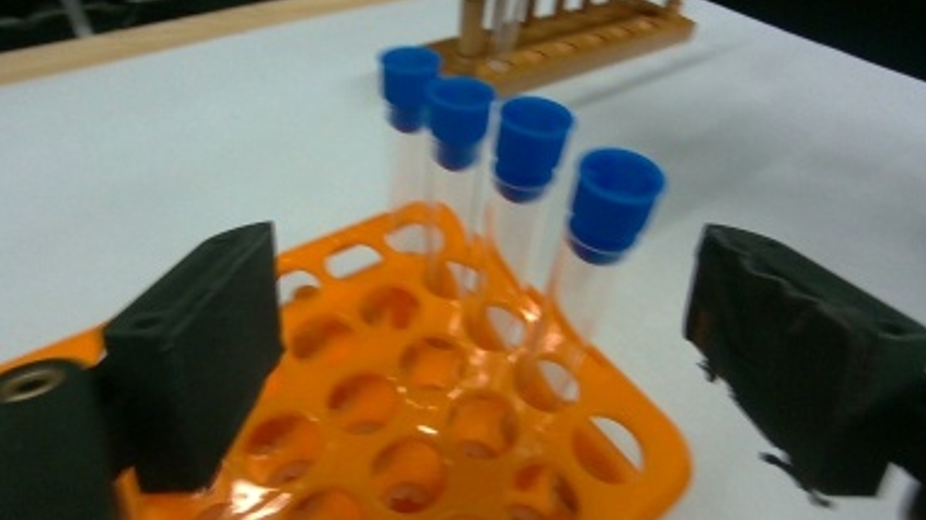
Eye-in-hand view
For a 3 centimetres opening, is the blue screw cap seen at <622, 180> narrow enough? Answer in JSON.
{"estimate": true}

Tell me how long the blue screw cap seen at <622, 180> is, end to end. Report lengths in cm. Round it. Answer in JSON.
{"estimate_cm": 2}

